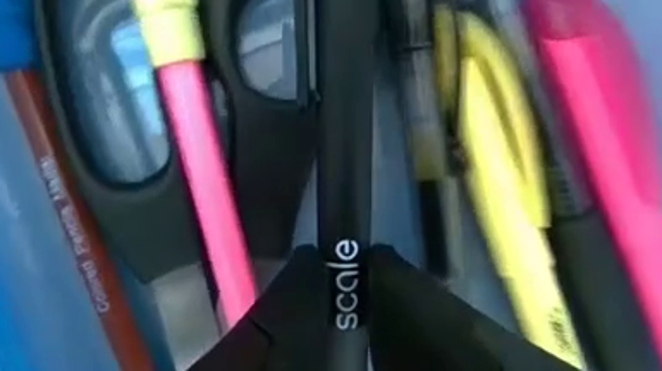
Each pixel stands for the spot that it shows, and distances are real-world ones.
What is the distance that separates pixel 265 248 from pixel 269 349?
0.158 ft

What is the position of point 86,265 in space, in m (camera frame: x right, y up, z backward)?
(-0.050, -0.016, -0.110)

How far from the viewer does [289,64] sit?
4.58 inches

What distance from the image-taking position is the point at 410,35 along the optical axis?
111 mm

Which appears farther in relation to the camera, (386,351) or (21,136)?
(21,136)

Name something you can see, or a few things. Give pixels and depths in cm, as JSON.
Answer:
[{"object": "pink pencil", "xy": [193, 145], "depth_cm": 10.4}, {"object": "yellow pen", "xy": [489, 179], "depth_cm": 11.3}, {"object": "reddish-brown pencil", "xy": [78, 218], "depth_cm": 10.9}, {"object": "scissors", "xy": [272, 158], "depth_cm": 11.0}, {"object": "thin black pen", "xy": [343, 110], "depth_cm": 9.8}, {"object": "thick pink marker", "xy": [609, 179], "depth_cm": 11.5}]

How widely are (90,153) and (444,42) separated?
0.074 metres

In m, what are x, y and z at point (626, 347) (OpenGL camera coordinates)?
(0.060, -0.033, -0.119)

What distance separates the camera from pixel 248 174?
0.110 meters

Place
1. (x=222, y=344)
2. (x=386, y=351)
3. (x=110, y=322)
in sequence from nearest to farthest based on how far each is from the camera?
(x=222, y=344) → (x=386, y=351) → (x=110, y=322)

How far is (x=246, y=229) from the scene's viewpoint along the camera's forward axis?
11.2 cm

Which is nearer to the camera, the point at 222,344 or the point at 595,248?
the point at 222,344

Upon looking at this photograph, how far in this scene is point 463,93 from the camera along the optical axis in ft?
0.365

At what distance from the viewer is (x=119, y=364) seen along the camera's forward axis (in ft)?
0.369

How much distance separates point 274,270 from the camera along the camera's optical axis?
11.6 centimetres

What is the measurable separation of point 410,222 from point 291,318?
2.07 inches

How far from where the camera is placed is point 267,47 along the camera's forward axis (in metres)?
0.116
